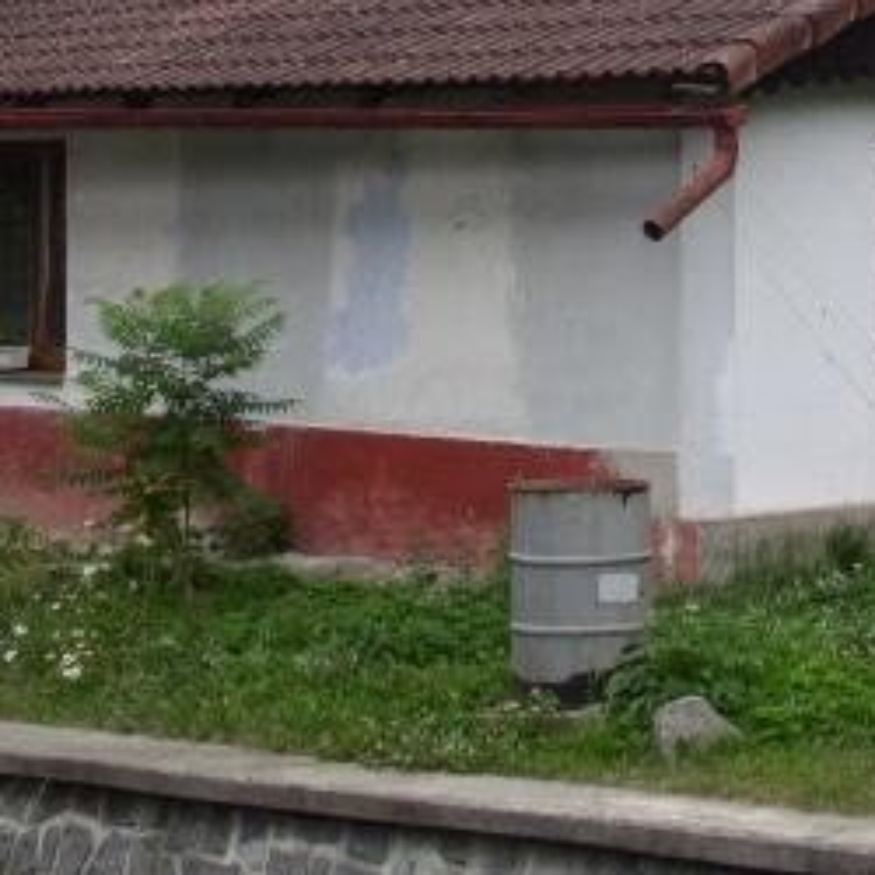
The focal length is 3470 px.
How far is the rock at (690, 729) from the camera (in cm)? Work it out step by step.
Edge pixels: (651, 729), (739, 729)
Actual size: about 31.1 cm
Size in the image = 739 - 651 = 88 px
Depth = focal length * actual size / size in the image = 3470 * 31.1 / 88 = 1226.3 cm
